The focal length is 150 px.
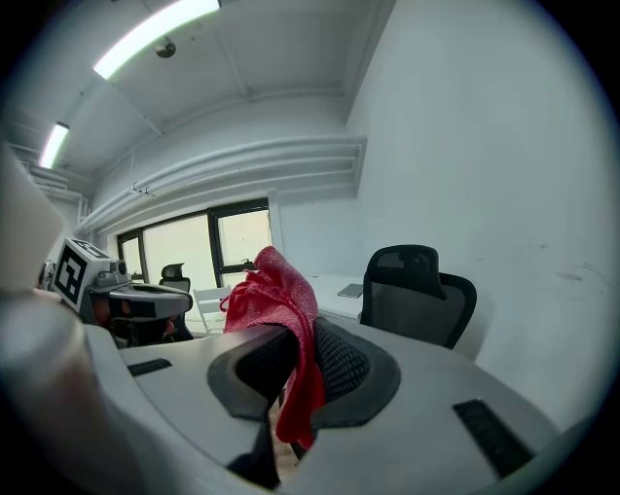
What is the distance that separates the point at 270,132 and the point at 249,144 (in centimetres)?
59.0

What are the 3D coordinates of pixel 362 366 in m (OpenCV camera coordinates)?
(0.025, 0.056, 0.057)

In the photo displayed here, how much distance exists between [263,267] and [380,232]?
1.319 metres

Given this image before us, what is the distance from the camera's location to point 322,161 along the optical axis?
153.2 centimetres

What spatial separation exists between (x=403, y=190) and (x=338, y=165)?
1013 millimetres

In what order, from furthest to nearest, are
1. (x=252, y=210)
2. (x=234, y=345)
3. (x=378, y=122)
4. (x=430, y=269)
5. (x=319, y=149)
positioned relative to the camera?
(x=252, y=210) > (x=319, y=149) > (x=378, y=122) > (x=430, y=269) > (x=234, y=345)

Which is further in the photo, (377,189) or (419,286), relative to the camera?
(377,189)

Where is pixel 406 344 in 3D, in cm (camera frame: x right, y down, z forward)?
(5.0, 5.1, 6.1)

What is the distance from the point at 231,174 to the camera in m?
1.438

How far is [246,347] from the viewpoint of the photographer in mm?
62

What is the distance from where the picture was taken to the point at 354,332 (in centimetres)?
8.2

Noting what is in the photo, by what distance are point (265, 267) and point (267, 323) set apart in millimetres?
43

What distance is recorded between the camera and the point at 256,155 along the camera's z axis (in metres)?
1.185

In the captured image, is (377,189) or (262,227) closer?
(377,189)

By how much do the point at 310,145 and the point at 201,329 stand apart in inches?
100.48

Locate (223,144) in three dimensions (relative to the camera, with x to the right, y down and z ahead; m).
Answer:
(-1.042, -1.239, 1.398)

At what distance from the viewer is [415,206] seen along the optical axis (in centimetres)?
76.8

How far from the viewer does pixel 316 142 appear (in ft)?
3.725

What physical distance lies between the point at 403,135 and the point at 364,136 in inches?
21.90

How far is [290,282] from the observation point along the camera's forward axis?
0.365ft

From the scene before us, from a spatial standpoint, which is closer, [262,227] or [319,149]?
[319,149]

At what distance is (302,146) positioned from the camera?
1158 millimetres

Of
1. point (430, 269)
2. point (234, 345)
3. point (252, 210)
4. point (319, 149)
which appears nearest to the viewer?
point (234, 345)
